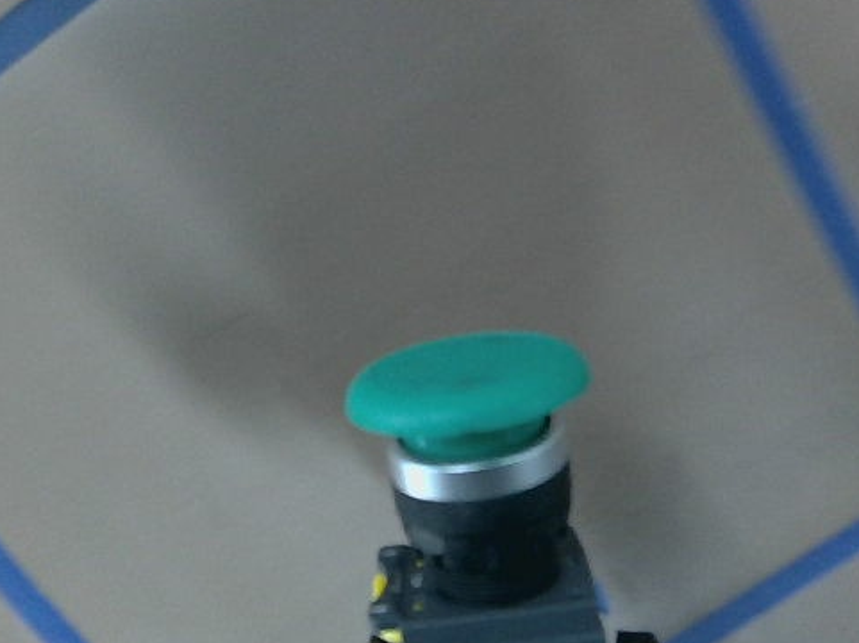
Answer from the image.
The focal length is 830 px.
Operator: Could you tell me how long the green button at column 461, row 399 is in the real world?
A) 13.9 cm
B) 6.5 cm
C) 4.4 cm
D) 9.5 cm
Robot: C
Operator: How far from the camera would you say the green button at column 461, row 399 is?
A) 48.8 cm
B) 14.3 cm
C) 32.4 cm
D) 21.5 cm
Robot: B
